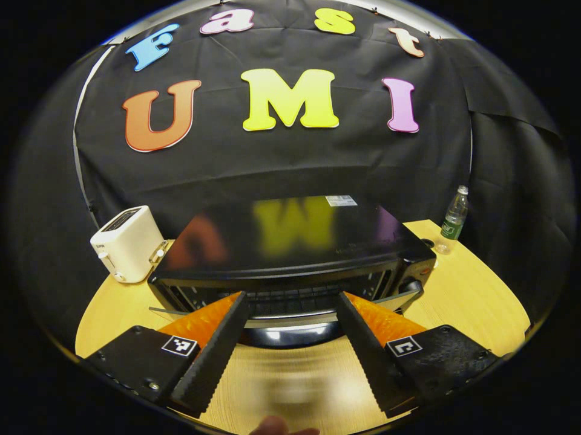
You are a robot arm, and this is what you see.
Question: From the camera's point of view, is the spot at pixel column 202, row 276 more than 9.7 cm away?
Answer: yes

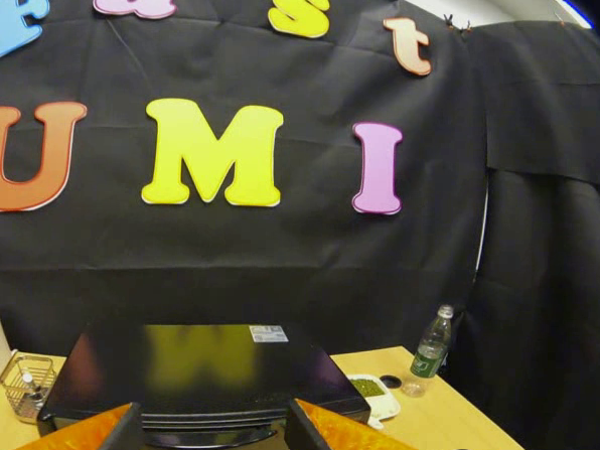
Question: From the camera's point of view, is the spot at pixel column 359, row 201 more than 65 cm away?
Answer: yes

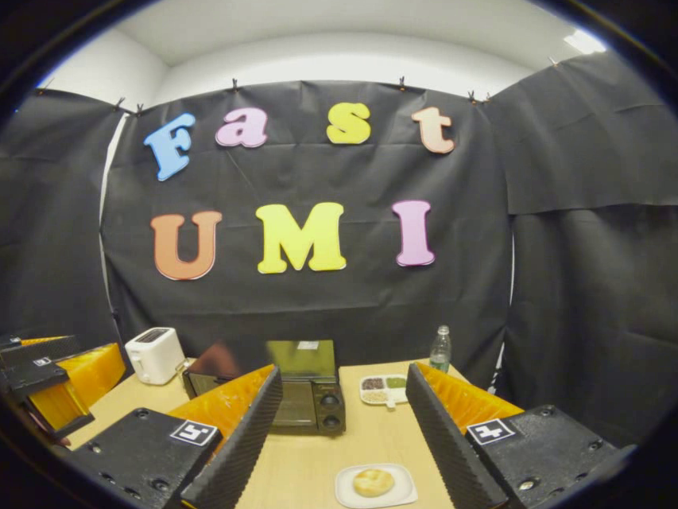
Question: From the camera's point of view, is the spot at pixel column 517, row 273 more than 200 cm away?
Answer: no

